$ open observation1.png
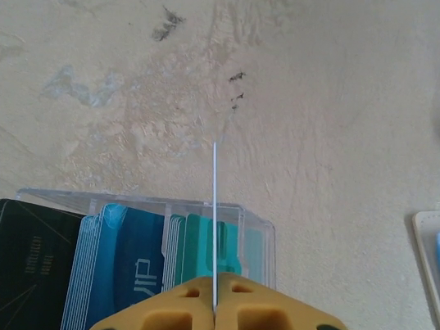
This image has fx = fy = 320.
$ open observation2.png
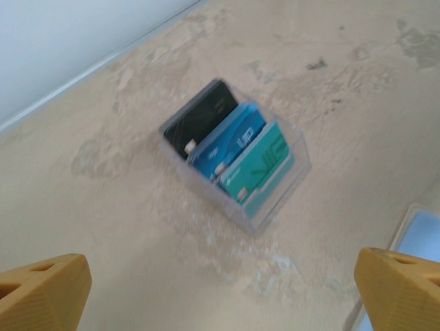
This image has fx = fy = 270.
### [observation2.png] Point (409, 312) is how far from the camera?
That's 0.068 m.

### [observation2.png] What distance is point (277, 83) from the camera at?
Looks like 0.374 m.

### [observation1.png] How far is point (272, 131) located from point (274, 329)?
Best guess: 0.152 m.

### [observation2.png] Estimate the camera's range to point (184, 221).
Looks like 0.280 m.

